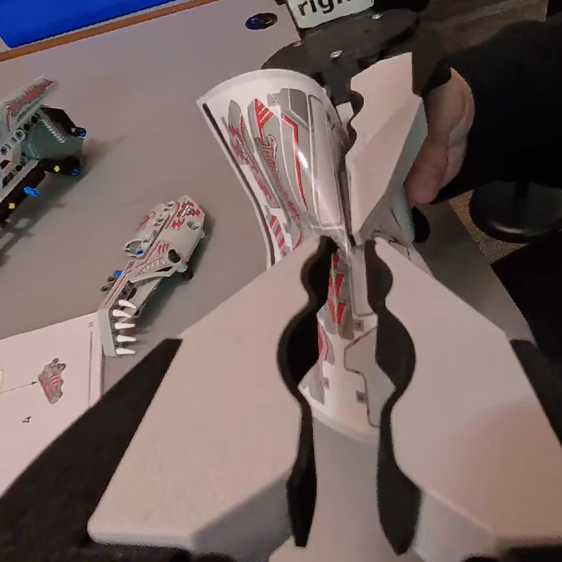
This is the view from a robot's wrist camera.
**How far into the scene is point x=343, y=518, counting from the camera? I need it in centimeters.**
23.7 centimeters.

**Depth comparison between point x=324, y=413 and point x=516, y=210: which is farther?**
Point x=516, y=210.

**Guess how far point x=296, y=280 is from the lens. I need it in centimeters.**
11.6 centimeters.

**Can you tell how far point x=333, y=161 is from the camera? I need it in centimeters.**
15.5 centimeters.

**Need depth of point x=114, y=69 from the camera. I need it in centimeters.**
55.8 centimeters.

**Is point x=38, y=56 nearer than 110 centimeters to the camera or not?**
Yes.

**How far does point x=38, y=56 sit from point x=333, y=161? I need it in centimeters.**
56.6 centimeters.

